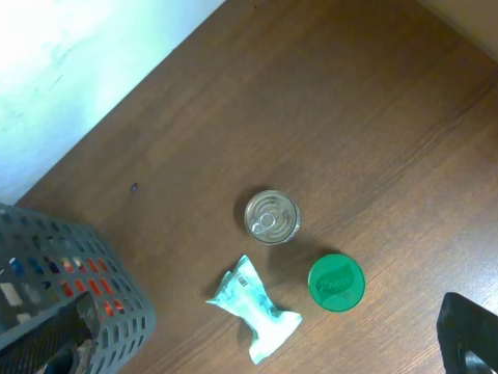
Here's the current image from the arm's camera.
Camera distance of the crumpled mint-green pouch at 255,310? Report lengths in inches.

About 17.3 inches

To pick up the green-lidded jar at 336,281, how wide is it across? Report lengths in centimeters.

About 6.3 centimeters

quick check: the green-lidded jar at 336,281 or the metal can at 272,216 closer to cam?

The green-lidded jar

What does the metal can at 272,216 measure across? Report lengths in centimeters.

About 8.0 centimeters

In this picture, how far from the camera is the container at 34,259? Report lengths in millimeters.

About 356 millimeters

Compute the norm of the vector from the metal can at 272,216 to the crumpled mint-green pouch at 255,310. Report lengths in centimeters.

About 12.5 centimeters

